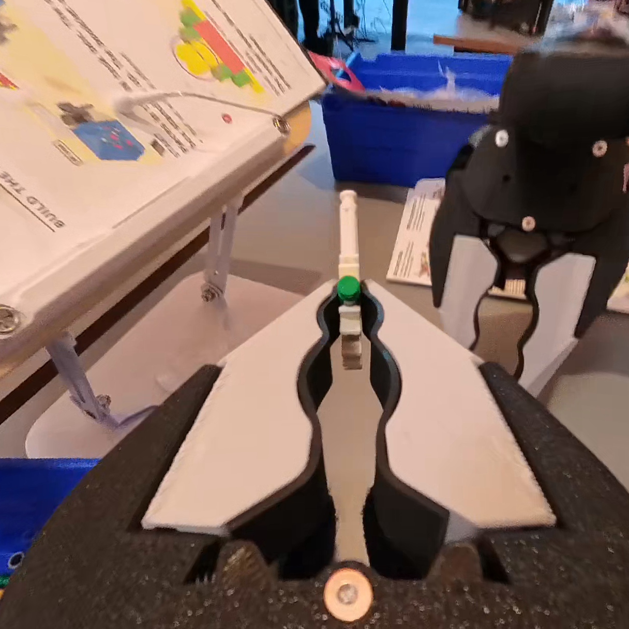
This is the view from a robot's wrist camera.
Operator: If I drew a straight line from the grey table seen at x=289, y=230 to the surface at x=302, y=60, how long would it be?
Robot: 19.8 centimetres
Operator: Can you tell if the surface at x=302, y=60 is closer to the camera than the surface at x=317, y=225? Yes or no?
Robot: yes
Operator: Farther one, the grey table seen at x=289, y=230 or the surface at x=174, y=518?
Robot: the grey table seen at x=289, y=230
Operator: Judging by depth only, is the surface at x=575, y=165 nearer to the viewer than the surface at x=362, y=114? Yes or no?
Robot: yes
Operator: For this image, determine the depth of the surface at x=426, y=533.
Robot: 6.6 centimetres
